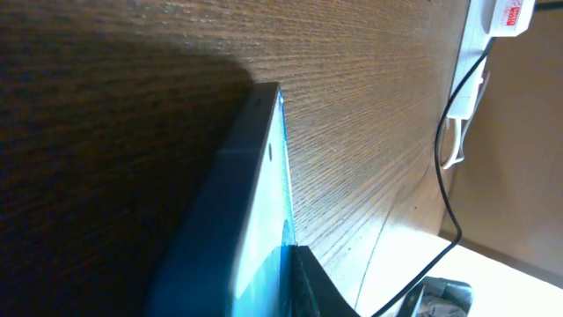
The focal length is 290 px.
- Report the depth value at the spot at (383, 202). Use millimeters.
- Around 229 millimeters.
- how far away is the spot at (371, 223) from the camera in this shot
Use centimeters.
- Roughly 21.3 centimeters.
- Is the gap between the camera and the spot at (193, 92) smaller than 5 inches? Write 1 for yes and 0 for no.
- 1
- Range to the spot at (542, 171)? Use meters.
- It's 0.637 meters away.
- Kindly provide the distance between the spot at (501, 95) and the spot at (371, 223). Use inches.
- That's roughly 25.3 inches.
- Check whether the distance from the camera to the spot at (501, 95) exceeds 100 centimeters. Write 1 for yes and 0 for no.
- 0
